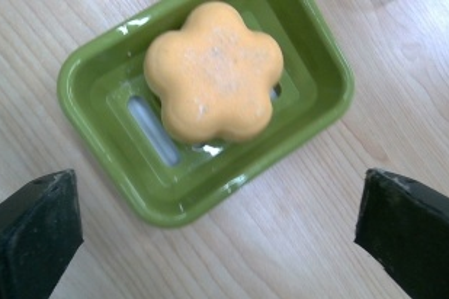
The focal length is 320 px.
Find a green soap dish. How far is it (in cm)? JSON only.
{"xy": [105, 102], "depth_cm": 14.9}
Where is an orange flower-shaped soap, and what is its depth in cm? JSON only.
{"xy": [214, 71], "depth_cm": 12.5}
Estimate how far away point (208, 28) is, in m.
0.127
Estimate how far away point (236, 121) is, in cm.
12.6
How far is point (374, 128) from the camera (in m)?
0.197
